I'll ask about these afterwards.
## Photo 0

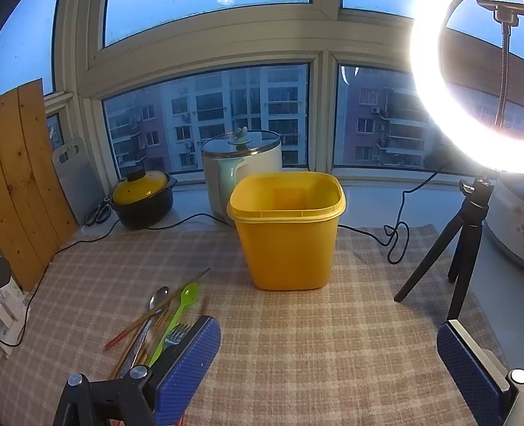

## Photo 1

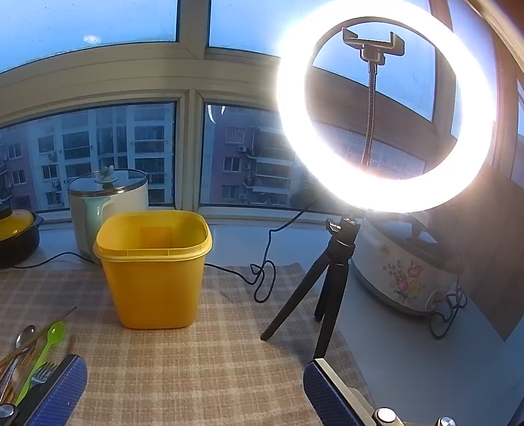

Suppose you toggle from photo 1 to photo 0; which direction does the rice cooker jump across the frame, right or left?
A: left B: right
B
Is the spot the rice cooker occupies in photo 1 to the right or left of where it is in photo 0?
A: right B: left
B
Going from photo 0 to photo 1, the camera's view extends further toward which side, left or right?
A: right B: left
A
